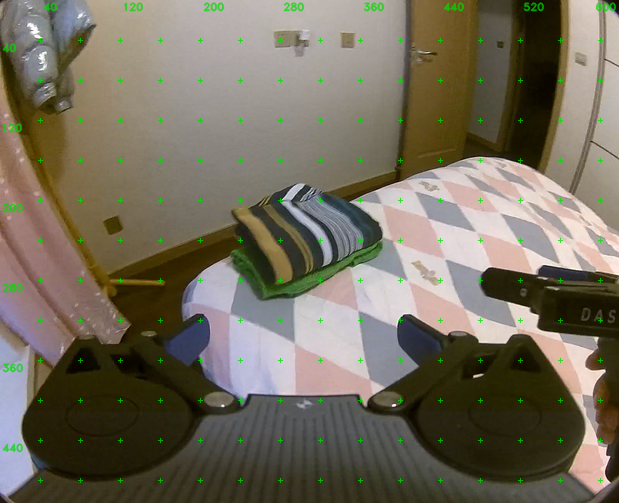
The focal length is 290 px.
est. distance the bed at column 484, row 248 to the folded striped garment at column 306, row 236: 0.5 meters
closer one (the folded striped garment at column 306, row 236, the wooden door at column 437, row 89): the folded striped garment
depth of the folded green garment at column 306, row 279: 0.6 meters
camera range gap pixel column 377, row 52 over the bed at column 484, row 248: 0.8 meters
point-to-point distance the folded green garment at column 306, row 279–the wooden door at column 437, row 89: 1.9 meters
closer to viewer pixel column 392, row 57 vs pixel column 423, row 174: pixel column 423, row 174
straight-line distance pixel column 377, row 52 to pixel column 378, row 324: 1.7 meters
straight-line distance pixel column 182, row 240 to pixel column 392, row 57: 1.8 meters
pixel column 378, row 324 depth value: 0.5 meters
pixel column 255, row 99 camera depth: 1.3 meters
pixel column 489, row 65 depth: 2.4 meters
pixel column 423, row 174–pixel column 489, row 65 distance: 3.0 meters
